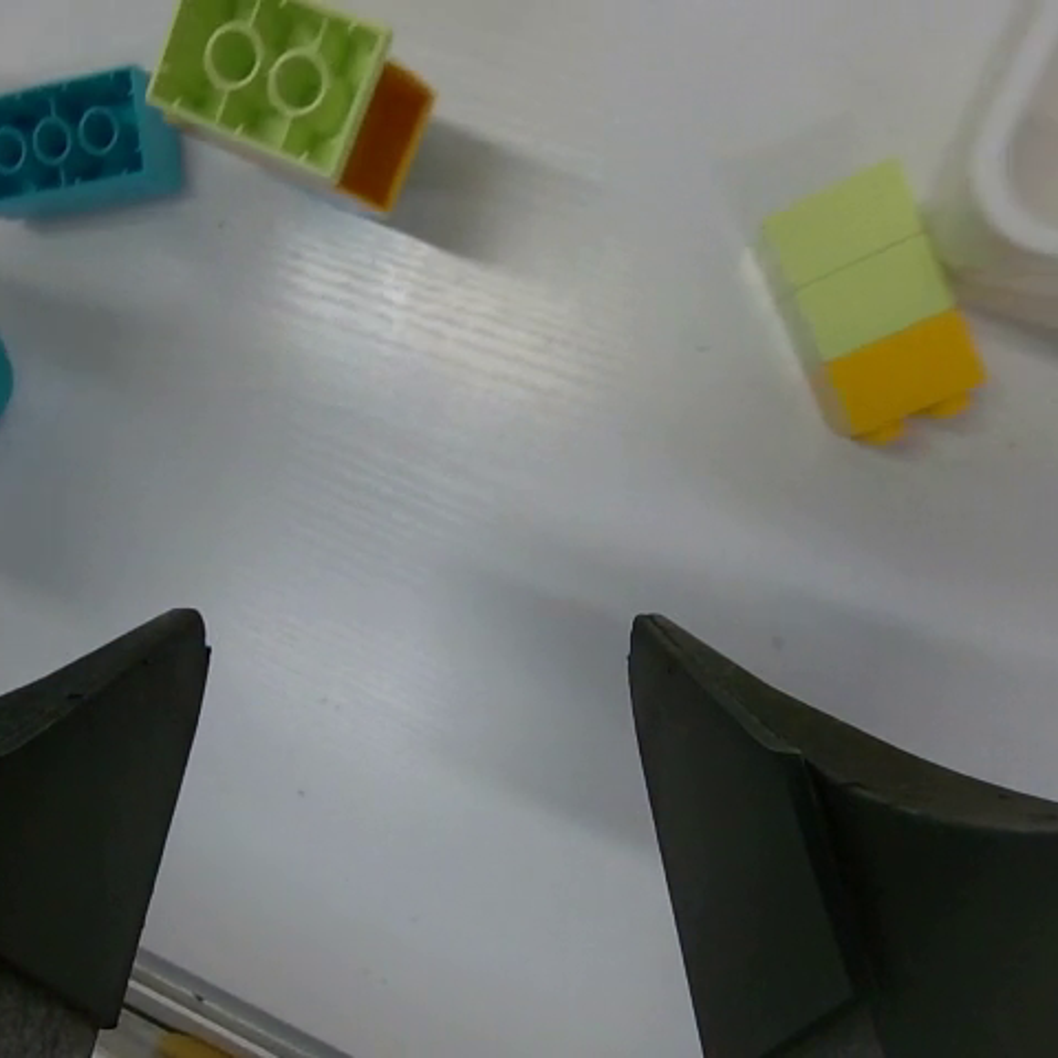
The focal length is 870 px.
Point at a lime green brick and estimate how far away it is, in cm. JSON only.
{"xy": [895, 287], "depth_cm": 20.1}
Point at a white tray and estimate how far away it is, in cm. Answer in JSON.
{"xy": [1041, 243], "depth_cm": 14.2}
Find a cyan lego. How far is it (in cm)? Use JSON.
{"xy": [78, 144], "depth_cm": 25.5}
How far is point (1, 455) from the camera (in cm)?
29.9
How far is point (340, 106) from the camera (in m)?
0.182
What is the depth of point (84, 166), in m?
0.260
